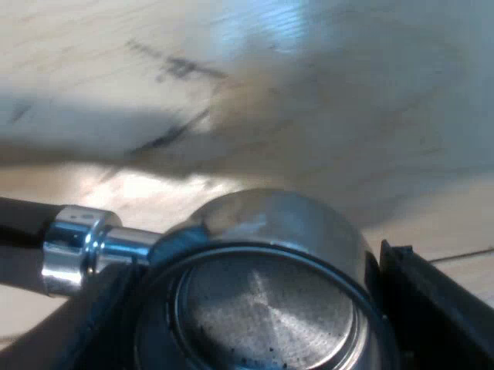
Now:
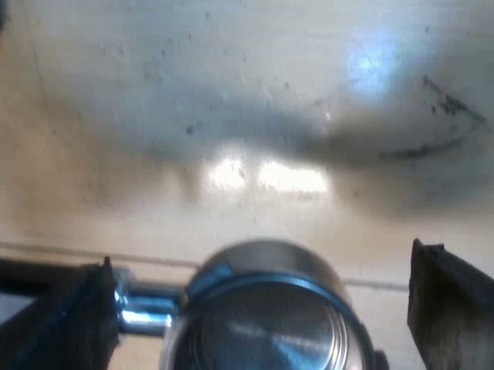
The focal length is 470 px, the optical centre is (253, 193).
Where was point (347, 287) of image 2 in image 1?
hidden
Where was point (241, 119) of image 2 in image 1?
out of view
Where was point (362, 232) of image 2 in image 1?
hidden
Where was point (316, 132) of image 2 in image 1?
[43, 146]
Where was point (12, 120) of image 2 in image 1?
out of view
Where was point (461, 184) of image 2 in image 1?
[235, 162]
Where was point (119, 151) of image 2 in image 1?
out of view
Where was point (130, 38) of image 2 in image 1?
out of view
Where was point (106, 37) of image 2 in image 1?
out of view
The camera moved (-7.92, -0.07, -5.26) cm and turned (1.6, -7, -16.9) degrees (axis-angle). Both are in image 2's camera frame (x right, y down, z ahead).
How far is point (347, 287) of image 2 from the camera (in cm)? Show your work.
Match in image 1: hidden, so can't triangulate
Depth by eye: about 25.4 cm
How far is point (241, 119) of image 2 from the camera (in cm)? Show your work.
Match in image 1: out of view, so can't triangulate
Depth by eye: about 24.7 cm
